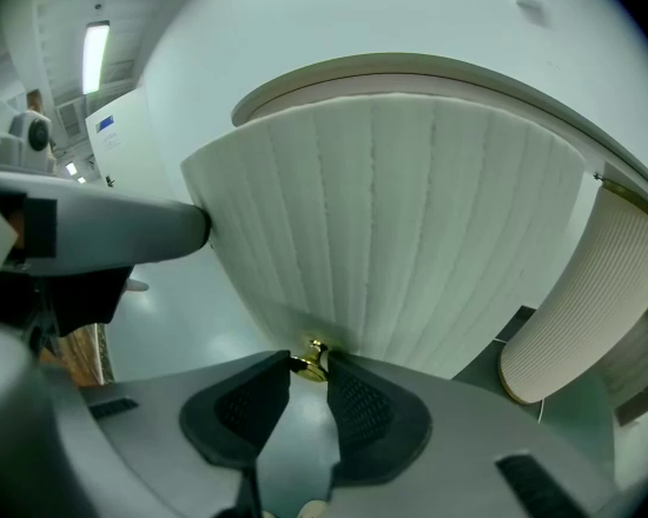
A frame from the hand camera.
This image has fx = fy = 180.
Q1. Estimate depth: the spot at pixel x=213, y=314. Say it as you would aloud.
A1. Eighty-four centimetres

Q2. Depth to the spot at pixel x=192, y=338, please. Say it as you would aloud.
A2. Seventy-two centimetres

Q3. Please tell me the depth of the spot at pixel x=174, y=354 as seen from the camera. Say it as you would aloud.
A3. Sixty-three centimetres

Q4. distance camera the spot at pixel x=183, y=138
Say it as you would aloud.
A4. One hundred fifteen centimetres

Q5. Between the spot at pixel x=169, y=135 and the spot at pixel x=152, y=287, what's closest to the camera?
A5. The spot at pixel x=152, y=287

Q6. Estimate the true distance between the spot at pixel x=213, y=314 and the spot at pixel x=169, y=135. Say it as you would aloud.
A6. One hundred eighty-eight centimetres

